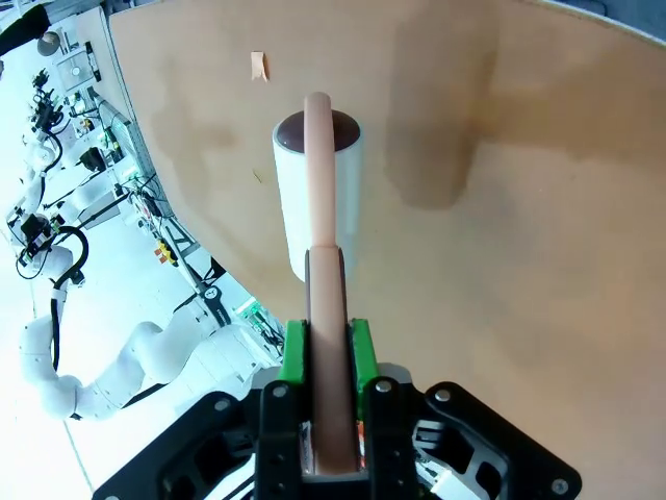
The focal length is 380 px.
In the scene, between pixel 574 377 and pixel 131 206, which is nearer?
pixel 574 377

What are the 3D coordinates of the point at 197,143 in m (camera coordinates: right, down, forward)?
(-0.211, -0.176, 0.538)

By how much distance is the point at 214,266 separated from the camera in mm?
2256

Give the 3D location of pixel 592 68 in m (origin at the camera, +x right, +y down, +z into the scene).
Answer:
(0.109, -0.080, 0.118)

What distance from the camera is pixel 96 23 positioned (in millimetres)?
1247

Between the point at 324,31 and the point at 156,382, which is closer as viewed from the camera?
the point at 324,31

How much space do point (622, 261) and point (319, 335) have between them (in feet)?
0.515

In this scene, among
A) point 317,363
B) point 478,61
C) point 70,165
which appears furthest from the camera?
point 70,165

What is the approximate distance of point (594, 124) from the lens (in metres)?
0.133

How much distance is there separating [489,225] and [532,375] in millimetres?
127

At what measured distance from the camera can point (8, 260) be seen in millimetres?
3093

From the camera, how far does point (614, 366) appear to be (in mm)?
184

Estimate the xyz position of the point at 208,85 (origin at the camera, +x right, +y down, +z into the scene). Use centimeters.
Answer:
(-15.1, -20.7, 40.6)

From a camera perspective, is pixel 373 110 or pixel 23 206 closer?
pixel 373 110

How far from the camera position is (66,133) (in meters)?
2.857

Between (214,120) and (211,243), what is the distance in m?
0.400

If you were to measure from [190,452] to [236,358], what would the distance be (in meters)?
3.143

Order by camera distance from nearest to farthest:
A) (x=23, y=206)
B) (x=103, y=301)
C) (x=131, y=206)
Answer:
(x=23, y=206), (x=131, y=206), (x=103, y=301)

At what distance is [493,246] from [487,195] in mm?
35

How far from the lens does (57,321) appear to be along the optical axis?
33.13 inches

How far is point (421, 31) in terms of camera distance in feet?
0.580

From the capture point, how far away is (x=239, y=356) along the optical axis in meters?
3.033

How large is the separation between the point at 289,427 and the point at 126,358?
1.006 m
